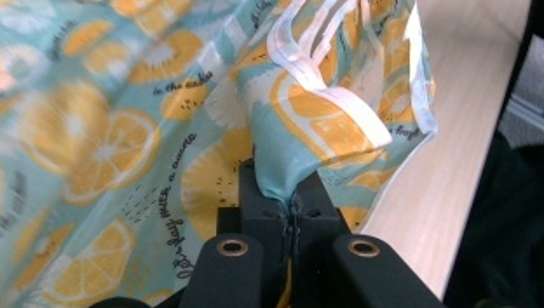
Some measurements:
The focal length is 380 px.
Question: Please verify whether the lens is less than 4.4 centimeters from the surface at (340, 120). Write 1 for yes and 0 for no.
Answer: 0

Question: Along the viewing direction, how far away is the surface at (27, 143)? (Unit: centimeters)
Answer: about 22.1 centimeters

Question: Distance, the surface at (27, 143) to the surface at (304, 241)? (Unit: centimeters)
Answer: about 21.3 centimeters

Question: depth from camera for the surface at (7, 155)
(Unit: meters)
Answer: about 0.214 meters

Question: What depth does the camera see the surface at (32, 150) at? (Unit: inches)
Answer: about 8.7 inches

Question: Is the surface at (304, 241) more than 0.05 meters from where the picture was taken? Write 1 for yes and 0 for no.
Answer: 1

